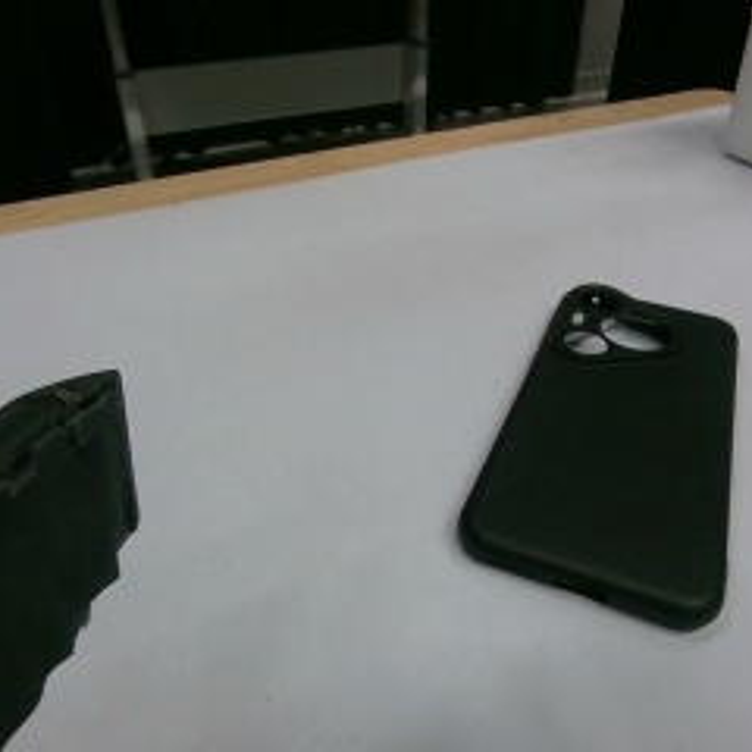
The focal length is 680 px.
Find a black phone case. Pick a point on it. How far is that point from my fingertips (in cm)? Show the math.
Where the fingertips would meet: pixel (462, 422), depth: about 11.4 cm
Black phone case: pixel (609, 455), depth: about 22.8 cm
Forward = object depth - fingertip depth = 22.8 - 11.4 = 11.4 cm
Right of the fingertips: about 5.9 cm
Down from the fingertips: about 1.9 cm
Distance = sqrt(forward^2 + right^2 + down^2) = sqrt(11.4^2 + 5.9^2 + 1.9^2) = 13.0 cm
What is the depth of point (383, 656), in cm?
18.0
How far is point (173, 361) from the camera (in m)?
0.282
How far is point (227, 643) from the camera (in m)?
0.182
